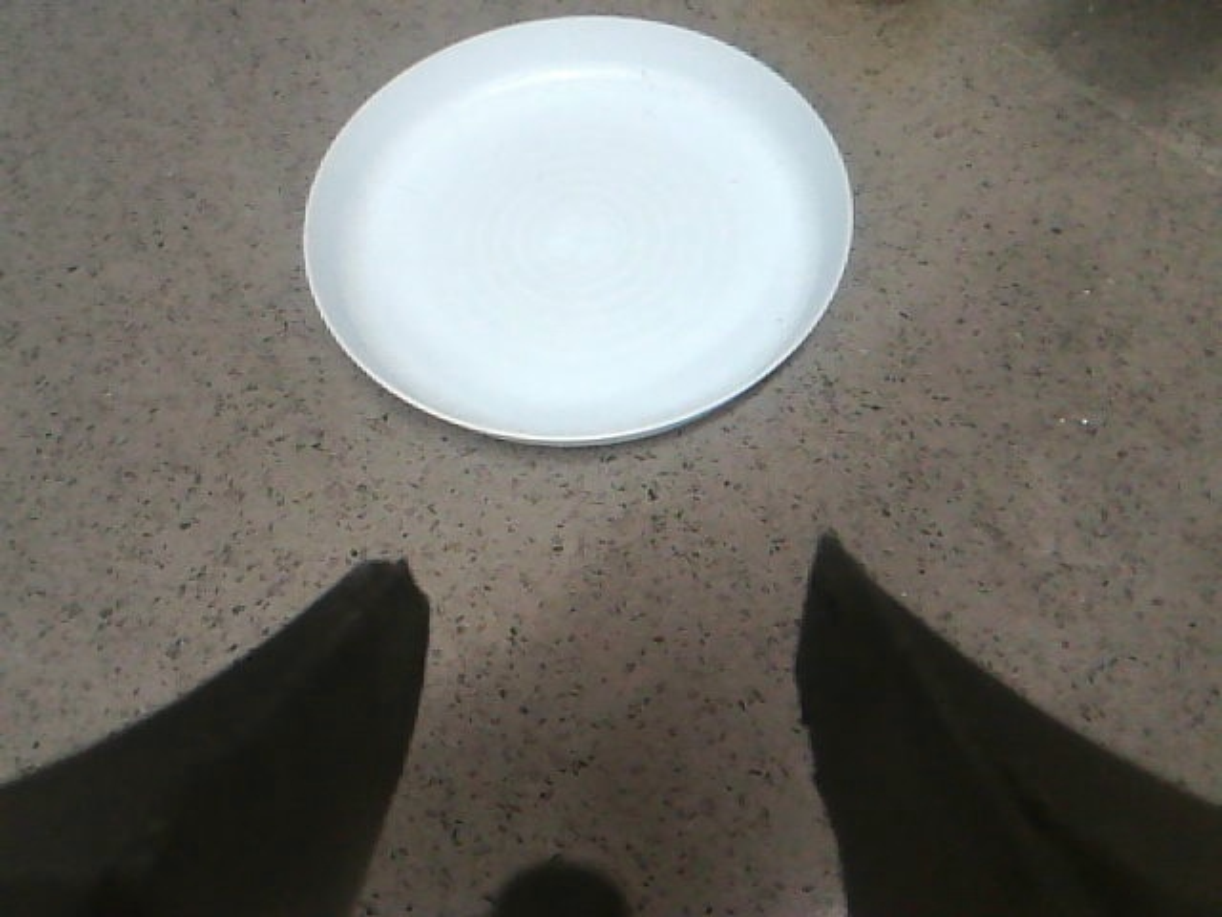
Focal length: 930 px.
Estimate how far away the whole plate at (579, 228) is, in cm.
30.9
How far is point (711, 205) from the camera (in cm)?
33.5
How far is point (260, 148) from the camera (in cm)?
36.5
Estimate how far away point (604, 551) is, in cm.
27.6
